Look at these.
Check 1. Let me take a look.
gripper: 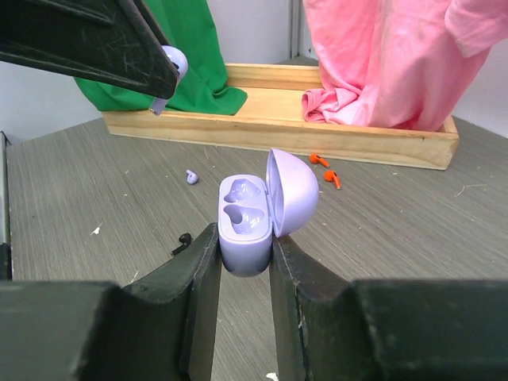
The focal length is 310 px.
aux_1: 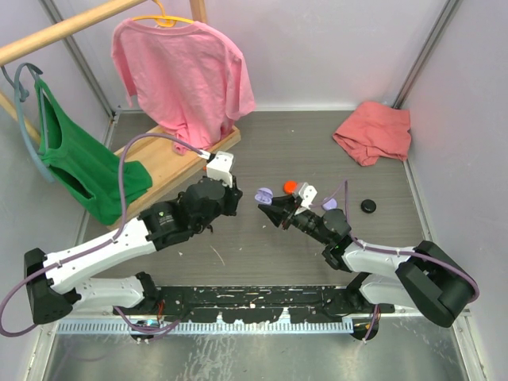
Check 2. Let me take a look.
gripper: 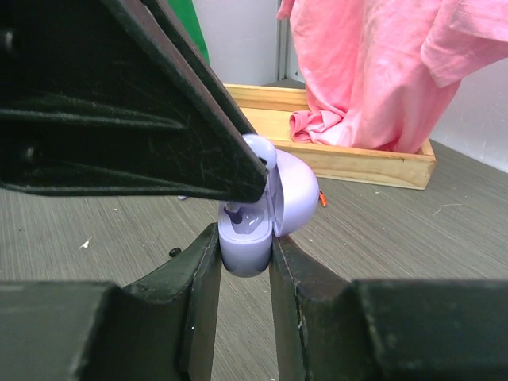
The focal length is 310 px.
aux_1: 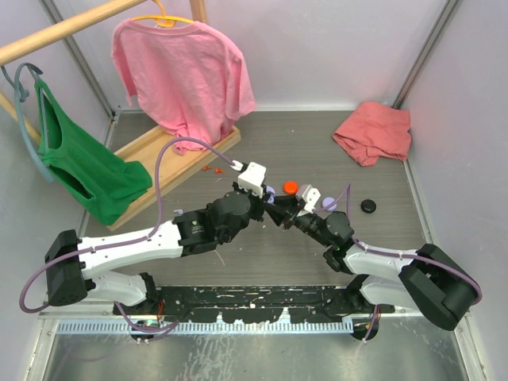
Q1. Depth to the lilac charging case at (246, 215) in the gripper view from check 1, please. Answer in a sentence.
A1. Measured from the camera, the lilac charging case at (246, 215) in the gripper view from check 1 is 12.3cm away.

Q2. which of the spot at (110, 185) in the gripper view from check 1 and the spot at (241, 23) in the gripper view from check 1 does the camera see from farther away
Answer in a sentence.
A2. As for the spot at (110, 185) in the gripper view from check 1 and the spot at (241, 23) in the gripper view from check 1, the farther away is the spot at (241, 23) in the gripper view from check 1.

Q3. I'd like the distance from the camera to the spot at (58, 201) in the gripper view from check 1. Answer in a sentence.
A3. The camera sees the spot at (58, 201) in the gripper view from check 1 at a depth of 44.8cm.

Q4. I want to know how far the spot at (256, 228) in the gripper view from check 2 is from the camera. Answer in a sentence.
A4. The camera depth at the spot at (256, 228) in the gripper view from check 2 is 11.5cm.

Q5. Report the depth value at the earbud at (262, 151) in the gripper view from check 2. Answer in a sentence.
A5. The earbud at (262, 151) in the gripper view from check 2 is at a depth of 10.7cm.

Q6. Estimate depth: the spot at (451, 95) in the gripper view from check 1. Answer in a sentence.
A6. The spot at (451, 95) in the gripper view from check 1 appears at a camera distance of 38.5cm.

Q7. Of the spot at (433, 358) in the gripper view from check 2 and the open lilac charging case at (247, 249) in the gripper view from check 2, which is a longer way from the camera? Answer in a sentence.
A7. Of the two, the spot at (433, 358) in the gripper view from check 2 and the open lilac charging case at (247, 249) in the gripper view from check 2, the farther is the open lilac charging case at (247, 249) in the gripper view from check 2.

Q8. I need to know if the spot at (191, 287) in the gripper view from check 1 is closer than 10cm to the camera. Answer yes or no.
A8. yes

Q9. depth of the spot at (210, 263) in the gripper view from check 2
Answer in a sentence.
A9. The spot at (210, 263) in the gripper view from check 2 is at a depth of 10.5cm.

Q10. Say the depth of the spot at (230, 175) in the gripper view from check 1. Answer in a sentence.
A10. The camera is separated from the spot at (230, 175) in the gripper view from check 1 by 46.6cm.

